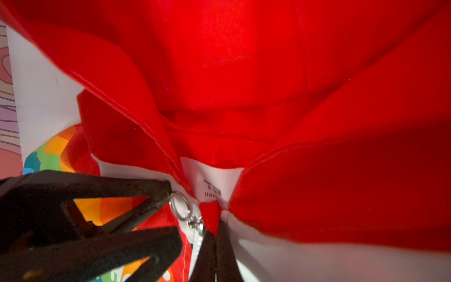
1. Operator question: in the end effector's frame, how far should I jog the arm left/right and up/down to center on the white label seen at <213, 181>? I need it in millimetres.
Left by 4mm, up by 25mm.
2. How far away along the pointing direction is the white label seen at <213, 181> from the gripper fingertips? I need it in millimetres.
13mm.
